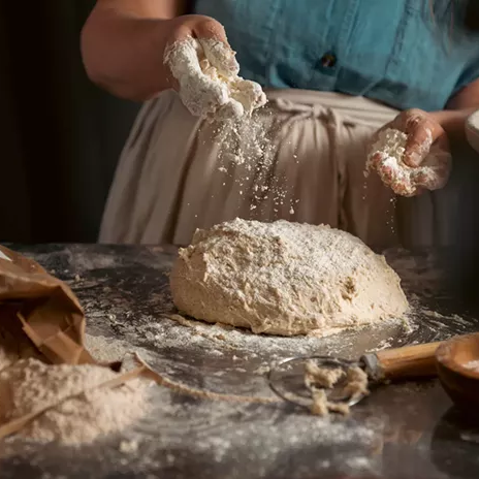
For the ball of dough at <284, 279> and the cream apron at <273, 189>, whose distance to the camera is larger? the cream apron
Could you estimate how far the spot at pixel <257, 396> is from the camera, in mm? 1252 millimeters
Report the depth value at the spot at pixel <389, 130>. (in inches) 64.1 inches
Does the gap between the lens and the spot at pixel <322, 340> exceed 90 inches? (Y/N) N
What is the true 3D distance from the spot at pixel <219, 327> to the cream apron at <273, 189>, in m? 0.304 meters
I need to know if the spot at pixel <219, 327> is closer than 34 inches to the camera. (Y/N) N
